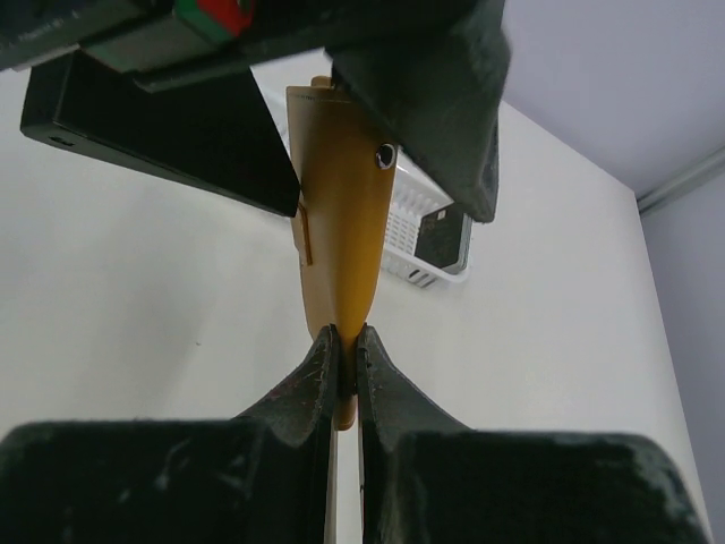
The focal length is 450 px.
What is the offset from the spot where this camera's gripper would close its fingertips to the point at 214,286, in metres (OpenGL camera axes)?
(-0.105, 0.013, -0.176)

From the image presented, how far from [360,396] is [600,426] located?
1.507ft

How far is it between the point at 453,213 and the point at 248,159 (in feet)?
1.03

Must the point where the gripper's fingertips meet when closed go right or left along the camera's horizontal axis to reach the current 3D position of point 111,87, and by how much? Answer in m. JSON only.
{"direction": "left", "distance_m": 0.059}

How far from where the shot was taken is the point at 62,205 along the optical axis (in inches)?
11.81

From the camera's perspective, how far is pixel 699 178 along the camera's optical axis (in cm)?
71.5

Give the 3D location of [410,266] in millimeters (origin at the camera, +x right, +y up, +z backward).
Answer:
(43, 8, -393)

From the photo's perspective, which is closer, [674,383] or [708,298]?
[674,383]

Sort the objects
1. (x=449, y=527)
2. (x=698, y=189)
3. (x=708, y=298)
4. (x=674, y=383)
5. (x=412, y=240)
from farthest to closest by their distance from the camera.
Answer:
(x=698, y=189), (x=708, y=298), (x=674, y=383), (x=412, y=240), (x=449, y=527)

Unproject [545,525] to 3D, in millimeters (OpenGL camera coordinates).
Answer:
(12, -17, -29)

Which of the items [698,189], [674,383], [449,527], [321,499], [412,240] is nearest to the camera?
[449,527]

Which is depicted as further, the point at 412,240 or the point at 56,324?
the point at 412,240

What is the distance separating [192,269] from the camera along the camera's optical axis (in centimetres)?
32.3

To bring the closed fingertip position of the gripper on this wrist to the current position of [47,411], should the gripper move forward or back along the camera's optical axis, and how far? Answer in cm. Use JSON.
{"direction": "forward", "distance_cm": 9.6}

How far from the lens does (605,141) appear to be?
720mm

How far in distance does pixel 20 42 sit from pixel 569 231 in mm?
628

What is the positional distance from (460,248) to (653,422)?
1.070ft

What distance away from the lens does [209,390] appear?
11.44 inches

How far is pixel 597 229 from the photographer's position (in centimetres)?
64.3

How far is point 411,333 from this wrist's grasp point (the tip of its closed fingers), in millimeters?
249

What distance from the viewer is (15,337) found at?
25.3 centimetres

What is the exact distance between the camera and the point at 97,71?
0.350ft

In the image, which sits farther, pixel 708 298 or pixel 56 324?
pixel 708 298

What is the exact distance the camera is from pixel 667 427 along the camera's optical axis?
507 millimetres

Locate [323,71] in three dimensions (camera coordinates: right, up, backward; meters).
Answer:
(-0.045, 0.234, -0.506)

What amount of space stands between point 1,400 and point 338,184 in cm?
24.2

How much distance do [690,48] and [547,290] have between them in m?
0.40
